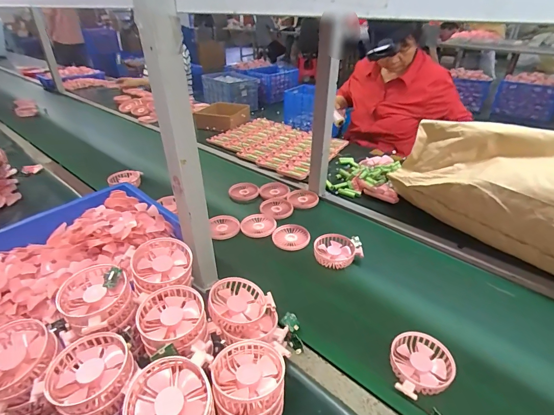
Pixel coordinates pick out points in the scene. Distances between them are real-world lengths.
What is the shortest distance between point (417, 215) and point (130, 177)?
883 millimetres

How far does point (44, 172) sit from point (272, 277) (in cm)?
96.2

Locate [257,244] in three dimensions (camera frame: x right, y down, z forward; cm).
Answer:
(-4.6, 9.1, 78.7)

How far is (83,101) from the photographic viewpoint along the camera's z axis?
6.886ft

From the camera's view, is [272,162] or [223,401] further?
[272,162]

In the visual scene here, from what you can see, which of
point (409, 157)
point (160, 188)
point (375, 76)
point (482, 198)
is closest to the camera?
point (482, 198)

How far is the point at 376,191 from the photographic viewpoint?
36.44 inches

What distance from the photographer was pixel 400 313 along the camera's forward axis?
630mm

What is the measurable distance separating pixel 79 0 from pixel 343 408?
890 millimetres

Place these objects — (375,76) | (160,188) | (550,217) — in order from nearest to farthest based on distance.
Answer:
(550,217) → (160,188) → (375,76)

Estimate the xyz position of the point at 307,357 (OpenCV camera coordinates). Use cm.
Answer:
(4.9, 24.4, 53.0)

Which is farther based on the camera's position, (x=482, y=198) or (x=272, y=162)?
(x=272, y=162)

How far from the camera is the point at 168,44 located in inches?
17.71

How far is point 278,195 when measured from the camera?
0.956 m

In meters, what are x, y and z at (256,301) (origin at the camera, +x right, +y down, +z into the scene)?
(-0.035, 0.157, 0.545)

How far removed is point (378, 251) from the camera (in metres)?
0.773

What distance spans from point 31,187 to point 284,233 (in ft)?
2.878

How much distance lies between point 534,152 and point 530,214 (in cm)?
15.4

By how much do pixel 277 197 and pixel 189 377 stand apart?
60.7cm

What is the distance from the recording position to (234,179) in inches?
43.37

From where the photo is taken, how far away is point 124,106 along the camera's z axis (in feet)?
6.056

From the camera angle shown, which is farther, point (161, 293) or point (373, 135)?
point (373, 135)

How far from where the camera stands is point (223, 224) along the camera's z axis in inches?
33.42
